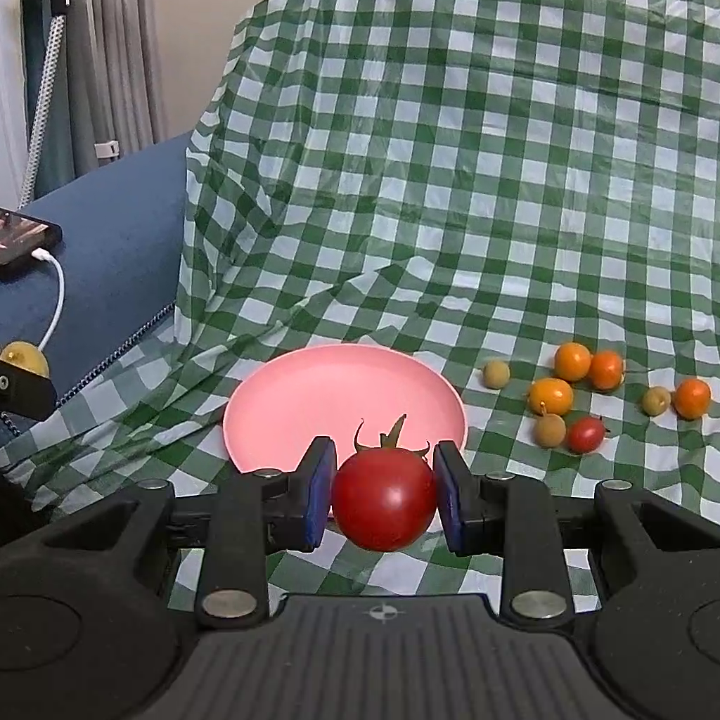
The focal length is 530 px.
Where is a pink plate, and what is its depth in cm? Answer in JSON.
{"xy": [314, 391], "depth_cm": 46.8}
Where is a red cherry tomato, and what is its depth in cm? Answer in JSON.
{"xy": [384, 490], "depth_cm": 12.2}
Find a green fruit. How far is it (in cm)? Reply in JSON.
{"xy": [494, 373], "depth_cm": 49.2}
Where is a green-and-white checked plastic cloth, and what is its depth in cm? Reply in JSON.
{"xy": [455, 163], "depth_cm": 68.2}
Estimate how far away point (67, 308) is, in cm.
38.5
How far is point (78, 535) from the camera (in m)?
0.071
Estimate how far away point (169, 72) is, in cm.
101.6
